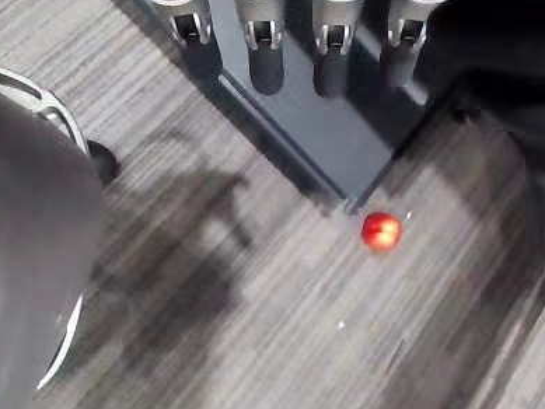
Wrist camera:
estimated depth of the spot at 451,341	78.4 cm.
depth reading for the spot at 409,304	75.7 cm.
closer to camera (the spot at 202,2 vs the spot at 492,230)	The spot at 202,2.
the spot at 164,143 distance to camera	64.3 cm.
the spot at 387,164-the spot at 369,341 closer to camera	The spot at 387,164.
